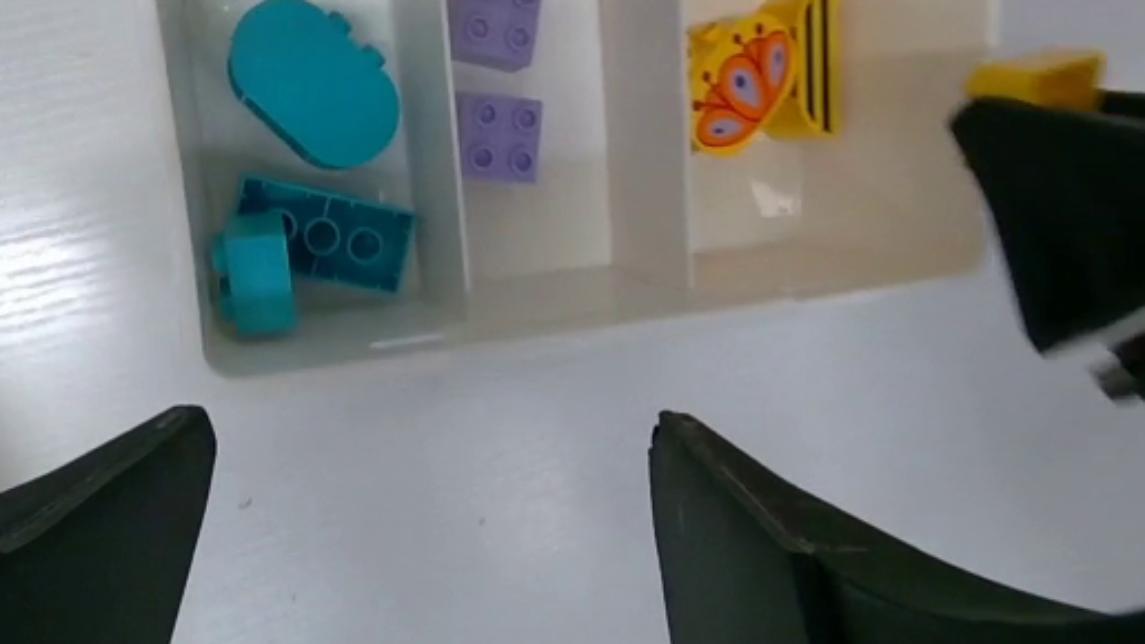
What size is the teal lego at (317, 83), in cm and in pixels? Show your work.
Actual size ~ 6.2 cm
Endpoints: (244, 14), (385, 146)
Size in the image = sqrt((385 - 244)**2 + (146 - 14)**2) = 193 px
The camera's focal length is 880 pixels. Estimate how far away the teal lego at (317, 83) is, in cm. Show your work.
Depth = focal length * actual size / size in the image = 880 * 6.2 / 193 = 28.3 cm
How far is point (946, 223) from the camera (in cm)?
34.2
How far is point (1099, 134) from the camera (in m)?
0.22
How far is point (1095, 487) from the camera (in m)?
0.49
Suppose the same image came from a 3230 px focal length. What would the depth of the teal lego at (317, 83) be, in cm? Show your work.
Depth = focal length * actual size / size in the image = 3230 * 6.2 / 193 = 103.8 cm
